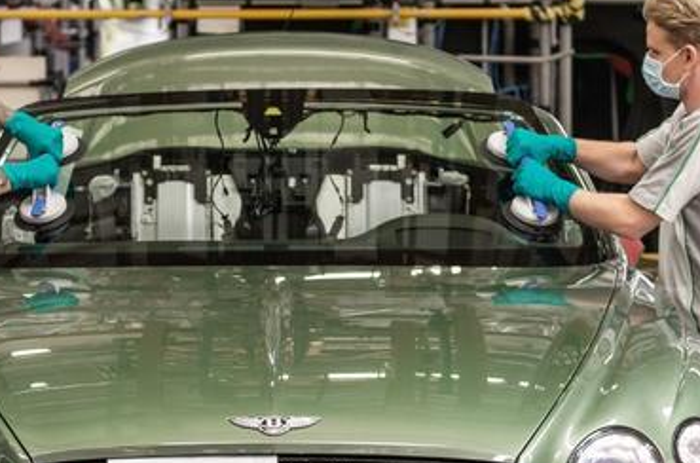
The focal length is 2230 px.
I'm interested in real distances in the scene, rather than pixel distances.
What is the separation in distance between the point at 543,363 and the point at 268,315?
0.62m

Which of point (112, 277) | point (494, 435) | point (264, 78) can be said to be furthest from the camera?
point (264, 78)

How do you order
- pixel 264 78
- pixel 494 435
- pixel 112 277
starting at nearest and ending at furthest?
pixel 494 435 < pixel 112 277 < pixel 264 78

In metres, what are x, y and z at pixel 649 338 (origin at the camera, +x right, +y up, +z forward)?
(0.63, -0.22, 4.72)

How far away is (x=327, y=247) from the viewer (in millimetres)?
5298

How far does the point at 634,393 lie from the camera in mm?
4440

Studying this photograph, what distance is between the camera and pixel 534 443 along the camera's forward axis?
4246 mm

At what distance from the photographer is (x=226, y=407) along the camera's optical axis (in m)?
4.26

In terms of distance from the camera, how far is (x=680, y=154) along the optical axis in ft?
17.0

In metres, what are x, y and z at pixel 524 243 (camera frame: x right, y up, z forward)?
(0.42, -0.03, 5.36)

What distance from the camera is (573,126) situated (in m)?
11.6

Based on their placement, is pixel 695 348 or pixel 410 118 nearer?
pixel 695 348

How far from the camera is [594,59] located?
11.7 meters

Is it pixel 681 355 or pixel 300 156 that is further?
pixel 300 156

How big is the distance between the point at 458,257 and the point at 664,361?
0.82m

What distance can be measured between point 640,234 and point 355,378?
1161 mm

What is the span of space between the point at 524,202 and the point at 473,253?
22 cm

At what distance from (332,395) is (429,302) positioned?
25.0 inches

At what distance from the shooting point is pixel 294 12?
9.53 metres

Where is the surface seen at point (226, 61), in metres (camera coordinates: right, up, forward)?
(-0.36, 0.50, 6.48)

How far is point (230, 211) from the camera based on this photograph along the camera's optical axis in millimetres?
5401

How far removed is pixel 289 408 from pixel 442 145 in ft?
4.96

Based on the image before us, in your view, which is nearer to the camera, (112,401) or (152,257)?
(112,401)
